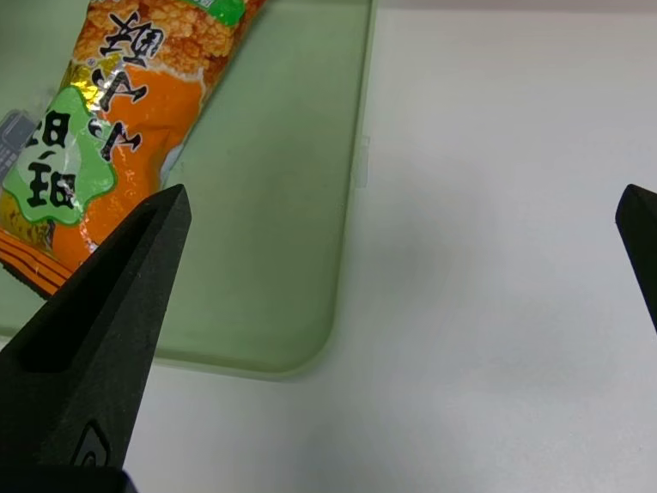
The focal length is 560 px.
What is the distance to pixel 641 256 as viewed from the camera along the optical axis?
103 millimetres

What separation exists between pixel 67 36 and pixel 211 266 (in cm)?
19.3

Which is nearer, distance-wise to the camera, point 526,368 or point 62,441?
point 62,441

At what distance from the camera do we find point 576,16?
313 mm

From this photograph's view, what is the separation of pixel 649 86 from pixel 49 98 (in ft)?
1.203

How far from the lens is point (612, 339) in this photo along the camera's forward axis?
0.904 ft

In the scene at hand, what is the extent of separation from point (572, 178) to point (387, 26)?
143mm

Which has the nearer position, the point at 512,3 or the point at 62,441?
the point at 62,441

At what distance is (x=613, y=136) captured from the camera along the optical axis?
29.5 centimetres

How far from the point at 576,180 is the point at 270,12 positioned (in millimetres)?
212

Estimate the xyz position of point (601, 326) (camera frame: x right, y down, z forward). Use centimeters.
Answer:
(13.9, 4.1, 27.8)

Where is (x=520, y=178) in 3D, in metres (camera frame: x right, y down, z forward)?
(0.105, -0.038, 0.300)

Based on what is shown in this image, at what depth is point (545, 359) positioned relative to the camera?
28.0 cm

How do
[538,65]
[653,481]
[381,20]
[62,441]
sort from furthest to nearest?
[381,20] → [538,65] → [653,481] → [62,441]

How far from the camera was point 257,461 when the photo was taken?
11.74 inches

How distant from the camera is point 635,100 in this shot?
0.973 feet

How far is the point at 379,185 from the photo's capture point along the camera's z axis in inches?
12.41

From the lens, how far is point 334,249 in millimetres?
312

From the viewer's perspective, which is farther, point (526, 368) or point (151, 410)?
point (151, 410)

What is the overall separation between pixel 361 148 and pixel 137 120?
12.3 cm

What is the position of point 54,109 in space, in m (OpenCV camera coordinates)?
(-0.139, -0.070, 0.287)

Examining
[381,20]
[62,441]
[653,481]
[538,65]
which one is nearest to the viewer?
[62,441]

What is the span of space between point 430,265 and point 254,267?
9.9cm
